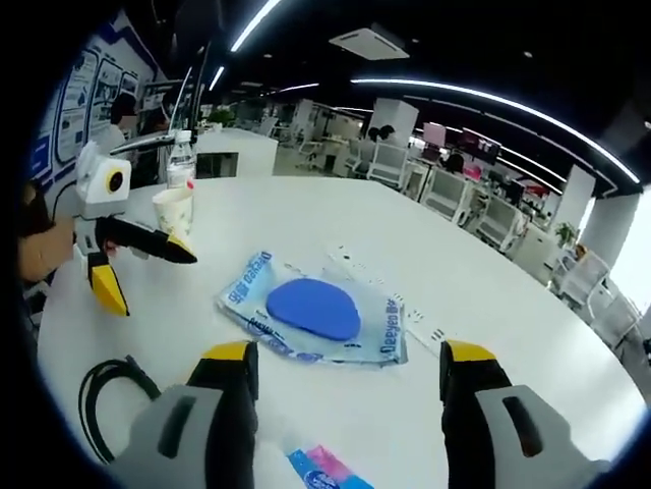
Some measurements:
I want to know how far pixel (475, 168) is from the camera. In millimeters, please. 2615
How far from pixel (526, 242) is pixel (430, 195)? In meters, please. 1.422
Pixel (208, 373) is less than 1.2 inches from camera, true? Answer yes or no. No.
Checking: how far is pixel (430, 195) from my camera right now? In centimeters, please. 237.8
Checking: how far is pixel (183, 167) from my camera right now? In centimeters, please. 26.7
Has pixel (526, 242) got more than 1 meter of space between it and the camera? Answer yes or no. Yes.
